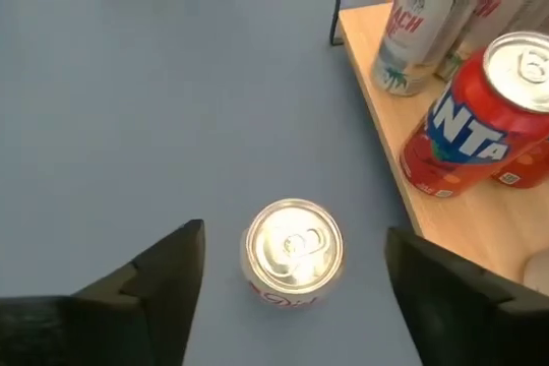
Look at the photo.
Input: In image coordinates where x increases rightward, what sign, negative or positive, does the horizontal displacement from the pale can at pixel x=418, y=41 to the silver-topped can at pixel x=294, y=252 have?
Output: negative
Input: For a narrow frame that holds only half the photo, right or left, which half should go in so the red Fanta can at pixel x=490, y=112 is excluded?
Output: left
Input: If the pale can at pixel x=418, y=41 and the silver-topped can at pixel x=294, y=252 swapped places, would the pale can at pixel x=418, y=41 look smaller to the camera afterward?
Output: no
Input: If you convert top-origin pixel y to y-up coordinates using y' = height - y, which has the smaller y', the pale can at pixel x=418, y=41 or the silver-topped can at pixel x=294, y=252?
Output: the silver-topped can
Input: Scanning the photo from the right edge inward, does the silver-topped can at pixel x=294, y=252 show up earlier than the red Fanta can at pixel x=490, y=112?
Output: no
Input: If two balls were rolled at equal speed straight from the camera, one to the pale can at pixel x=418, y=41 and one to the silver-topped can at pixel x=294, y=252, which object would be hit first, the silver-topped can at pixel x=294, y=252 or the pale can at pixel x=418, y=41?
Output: the silver-topped can
